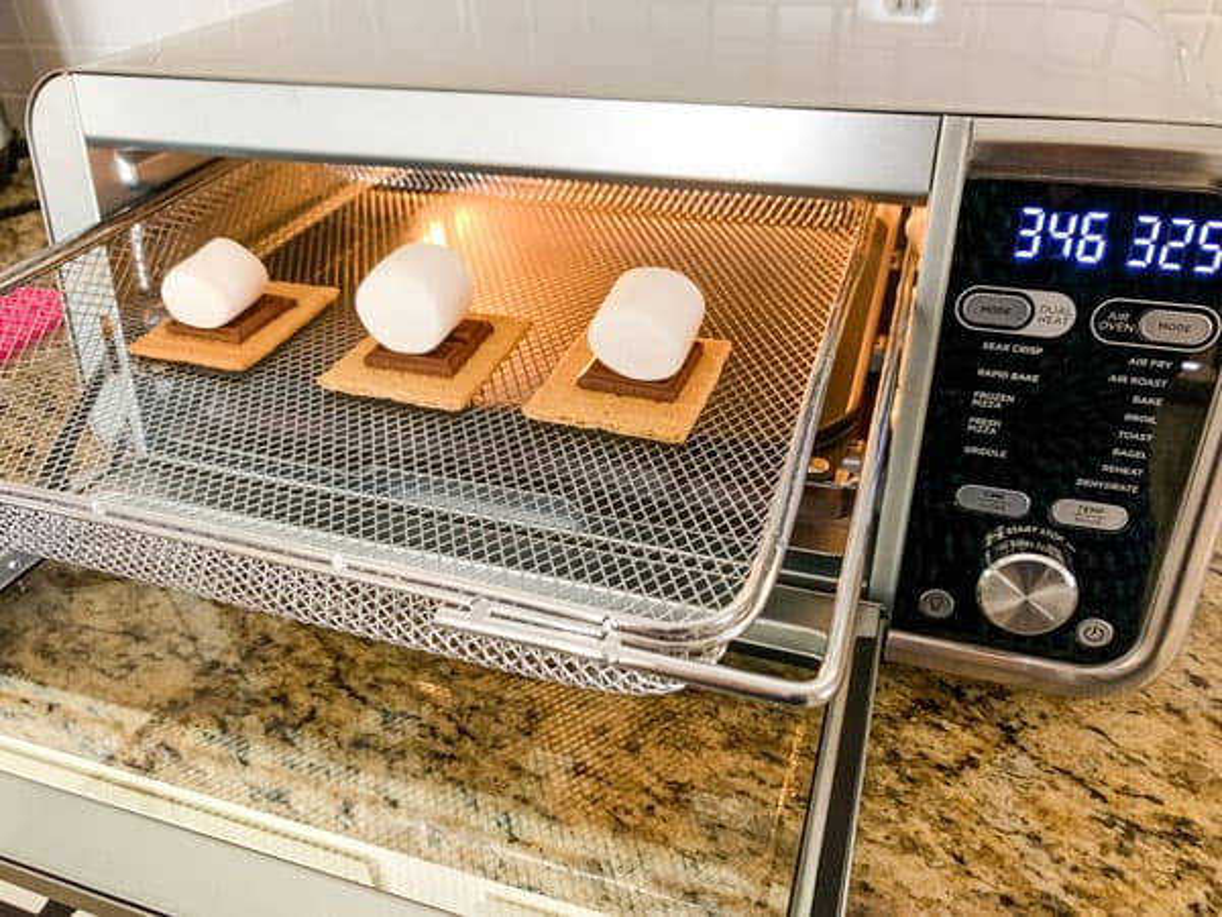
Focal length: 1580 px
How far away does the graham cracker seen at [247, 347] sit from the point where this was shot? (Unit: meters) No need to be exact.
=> roughly 0.65 m
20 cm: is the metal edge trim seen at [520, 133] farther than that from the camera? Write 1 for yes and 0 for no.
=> 1
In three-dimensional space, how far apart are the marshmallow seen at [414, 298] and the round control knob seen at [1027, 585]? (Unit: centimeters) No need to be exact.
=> roughly 25 cm
